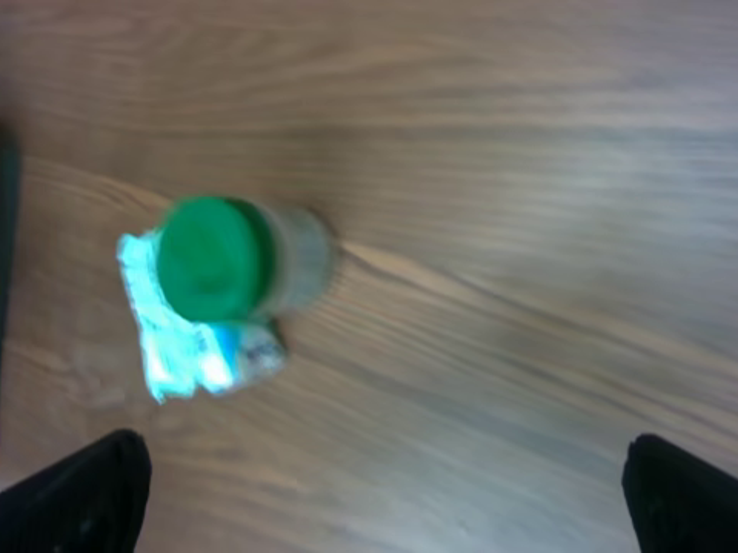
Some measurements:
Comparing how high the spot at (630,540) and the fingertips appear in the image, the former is lower.
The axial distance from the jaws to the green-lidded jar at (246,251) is 0.15 m.
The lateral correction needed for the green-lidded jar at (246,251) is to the left.
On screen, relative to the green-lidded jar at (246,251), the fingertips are lower.
